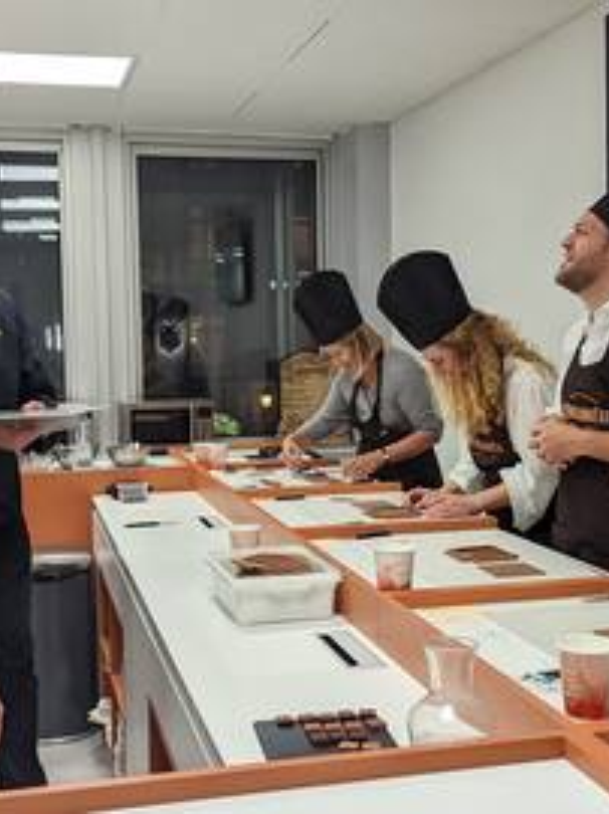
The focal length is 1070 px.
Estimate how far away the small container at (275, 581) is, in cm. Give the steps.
Edge pixels: (212, 589), (340, 579)
Actual size ≈ 25.3 cm
Size in the image = sqrt((340 - 212)^2 + (589 - 579)^2) = 128 px
Distance from the camera = focal length * actual size / size in the image = 1070 * 25.3 / 128 = 211.5 cm
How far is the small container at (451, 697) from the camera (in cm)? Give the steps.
Edge pixels: (446, 637), (446, 743)
Actual size ≈ 13.9 cm
Size in the image = 743 - 637 = 106 px
Distance from the camera = focal length * actual size / size in the image = 1070 * 13.9 / 106 = 140.3 cm
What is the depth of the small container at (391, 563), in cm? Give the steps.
Edge pixels: (394, 541), (394, 590)
Actual size ≈ 9.3 cm
Size in the image = 590 - 541 = 49 px
Distance from the camera = focal length * actual size / size in the image = 1070 * 9.3 / 49 = 203.1 cm
